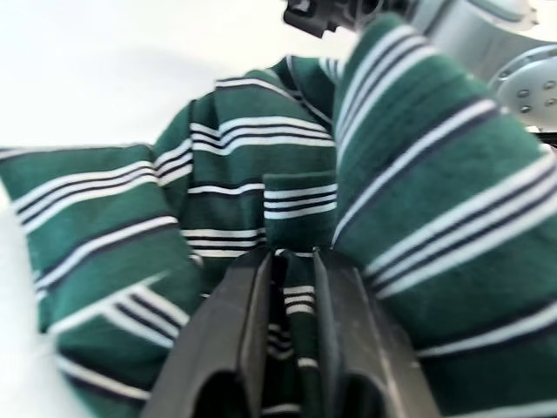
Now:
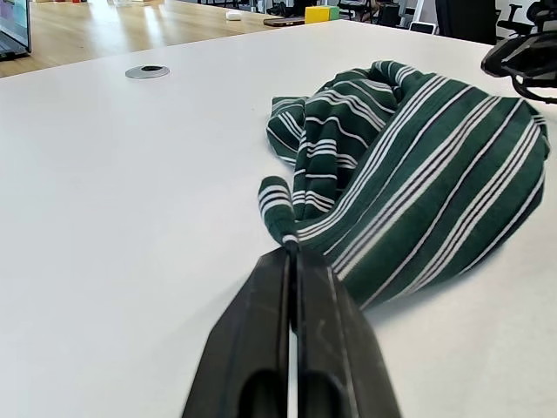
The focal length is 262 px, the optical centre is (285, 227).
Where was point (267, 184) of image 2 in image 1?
moved
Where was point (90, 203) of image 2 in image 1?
out of view
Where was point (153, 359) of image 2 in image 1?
out of view
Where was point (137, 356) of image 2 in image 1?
out of view
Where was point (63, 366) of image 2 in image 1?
out of view
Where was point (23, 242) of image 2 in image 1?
out of view
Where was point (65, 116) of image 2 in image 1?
out of view
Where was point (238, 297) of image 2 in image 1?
on the gripper
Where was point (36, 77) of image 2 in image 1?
out of view
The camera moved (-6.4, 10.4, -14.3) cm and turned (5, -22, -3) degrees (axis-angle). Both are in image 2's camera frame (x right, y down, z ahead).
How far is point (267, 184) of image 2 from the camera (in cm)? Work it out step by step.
Match in image 1: it moved, so can't triangulate
Estimated depth ≈ 11.7 cm
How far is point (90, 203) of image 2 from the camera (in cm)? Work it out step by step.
Match in image 1: out of view, so can't triangulate
Estimated depth ≈ 19.0 cm
